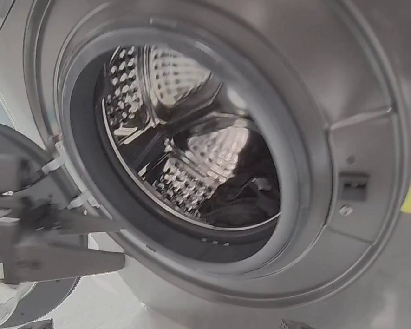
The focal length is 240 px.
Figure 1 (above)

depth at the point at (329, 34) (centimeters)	12
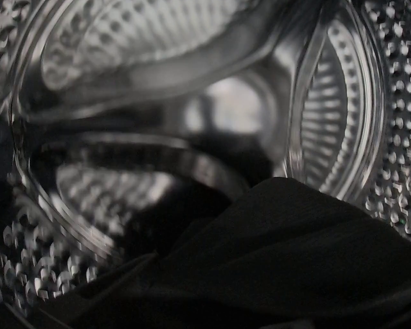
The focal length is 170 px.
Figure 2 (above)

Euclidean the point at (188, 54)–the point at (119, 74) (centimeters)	6
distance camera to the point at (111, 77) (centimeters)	12
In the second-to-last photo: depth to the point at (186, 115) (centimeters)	56
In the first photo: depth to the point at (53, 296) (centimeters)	37
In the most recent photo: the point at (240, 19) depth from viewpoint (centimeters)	11
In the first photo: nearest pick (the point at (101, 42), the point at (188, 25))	point at (188, 25)
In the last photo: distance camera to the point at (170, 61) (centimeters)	12
